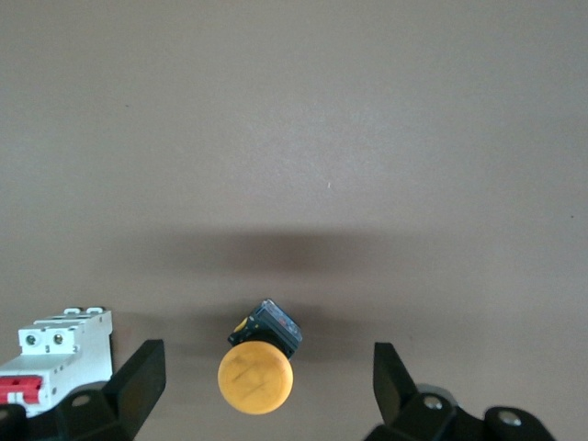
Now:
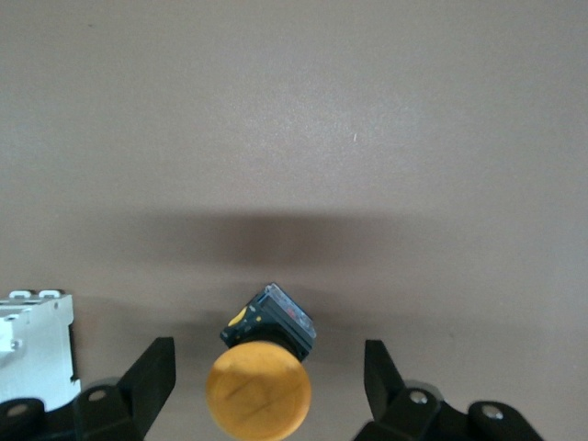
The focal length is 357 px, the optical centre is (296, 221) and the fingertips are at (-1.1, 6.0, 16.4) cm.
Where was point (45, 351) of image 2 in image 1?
[94, 355]
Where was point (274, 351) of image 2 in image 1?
[267, 347]
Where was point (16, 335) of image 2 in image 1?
[76, 342]
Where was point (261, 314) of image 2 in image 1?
[258, 323]
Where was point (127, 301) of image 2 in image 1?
[155, 314]
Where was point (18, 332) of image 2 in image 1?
[77, 339]
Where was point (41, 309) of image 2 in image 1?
[91, 321]
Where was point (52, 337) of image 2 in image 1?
[98, 344]
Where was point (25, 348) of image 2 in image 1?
[81, 351]
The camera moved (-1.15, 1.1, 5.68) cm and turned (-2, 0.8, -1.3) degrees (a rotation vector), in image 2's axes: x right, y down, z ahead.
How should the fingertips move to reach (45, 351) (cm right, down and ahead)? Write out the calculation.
Match in image 1: (94, 355)
Lens distortion: small
Without the rotation = (94, 355) rotated by (2, -0.8, 1.3) degrees = (87, 337)
Shift in x = 87 - 45 = 42 px
Pixels from centre = 87 - 296 = -209 px
Depth = (focal length × move right - pixels from centre × move ahead) / shift = (357 × (-1.15) - (-209) × 5.68) / 42 = (-410.55 - (-1187.12)) / 42 = 776.57 / 42 = 18.5 cm
Right of the camera ≈ -13.2 cm
Down from the camera ≈ 6.8 cm
Offset = (right, down, depth) - fingertips = (-13.2, 6.8, 18.5) - (-1.1, 6.0, 16.4) = (-12.1, 0.8, 2.1) cm
If I closed now, would that point be between the fingertips? no
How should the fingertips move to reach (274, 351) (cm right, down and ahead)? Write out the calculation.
Match in image 1: (267, 347)
Lens distortion: small
Without the rotation = (267, 347) rotated by (2, -0.8, 1.3) degrees = (260, 333)
Shift in y = 333 - 351 = -18 px
Pixels from centre = 333 - 221 = 112 px
Depth = (focal length × move down - pixels from centre × move ahead) / shift = (357 × 1.1 - 112 × 5.68) / (-18) = (392.7 - 636.16) / (-18) = -243.46 / (-18) = 13.5 cm
Right of the camera = (x - centre x) × depth / focal length = (274 - 296) × 13.5 / 357 = -0.8 cm
Down from the camera = (y - centre y) × depth / focal length = (351 - 221) × 13.5 / 357 = 4.9 cm
Offset = (right, down, depth) - fingertips = (-0.8, 4.9, 13.5) - (-1.1, 6.0, 16.4) = (0.3, -1.1, -2.9) cm
If I closed now, would that point be between the fingertips? maybe
